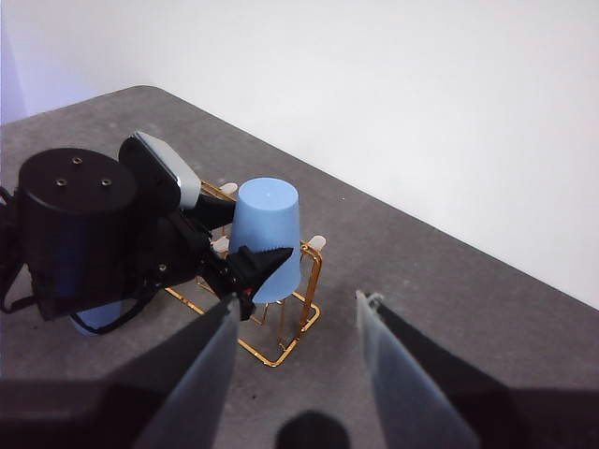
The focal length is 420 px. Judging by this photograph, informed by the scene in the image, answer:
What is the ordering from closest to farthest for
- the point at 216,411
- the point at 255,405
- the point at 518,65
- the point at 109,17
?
the point at 216,411
the point at 255,405
the point at 518,65
the point at 109,17

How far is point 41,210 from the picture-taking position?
0.837 feet

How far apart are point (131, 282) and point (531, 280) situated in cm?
75.1

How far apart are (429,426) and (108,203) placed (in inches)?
9.70

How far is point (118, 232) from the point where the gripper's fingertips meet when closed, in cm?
19.7

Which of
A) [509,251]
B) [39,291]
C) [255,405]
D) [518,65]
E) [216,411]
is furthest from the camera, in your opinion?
[509,251]

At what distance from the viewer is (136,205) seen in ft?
0.980

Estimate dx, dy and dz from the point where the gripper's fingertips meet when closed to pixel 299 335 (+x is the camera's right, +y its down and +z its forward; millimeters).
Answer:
(-11, 134, 467)

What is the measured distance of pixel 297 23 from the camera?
822 mm

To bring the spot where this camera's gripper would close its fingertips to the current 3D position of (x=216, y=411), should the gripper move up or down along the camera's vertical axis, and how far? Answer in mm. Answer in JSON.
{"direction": "down", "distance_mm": 21}

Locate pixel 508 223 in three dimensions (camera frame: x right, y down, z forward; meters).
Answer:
(0.380, 0.000, 0.800)

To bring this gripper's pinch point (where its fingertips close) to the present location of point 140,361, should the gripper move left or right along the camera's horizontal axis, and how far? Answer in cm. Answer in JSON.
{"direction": "left", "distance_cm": 3.4}

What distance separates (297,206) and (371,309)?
0.251 meters

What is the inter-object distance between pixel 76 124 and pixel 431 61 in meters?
0.728

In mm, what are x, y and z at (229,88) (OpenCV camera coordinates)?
(-180, -315, 986)

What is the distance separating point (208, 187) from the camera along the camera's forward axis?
559 millimetres

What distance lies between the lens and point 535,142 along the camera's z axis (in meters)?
0.708

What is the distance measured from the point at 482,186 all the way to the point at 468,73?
0.208m

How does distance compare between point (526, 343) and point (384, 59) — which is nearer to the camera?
point (526, 343)

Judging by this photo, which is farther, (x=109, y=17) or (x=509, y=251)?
(x=109, y=17)

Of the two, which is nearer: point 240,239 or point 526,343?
point 240,239

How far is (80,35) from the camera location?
1148 millimetres

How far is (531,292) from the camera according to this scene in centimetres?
78.6

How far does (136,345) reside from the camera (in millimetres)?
558

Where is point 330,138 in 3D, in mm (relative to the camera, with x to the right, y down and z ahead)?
(52, -183, 914)

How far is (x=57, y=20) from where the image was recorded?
116.4 centimetres

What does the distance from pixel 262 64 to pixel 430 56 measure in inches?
14.17
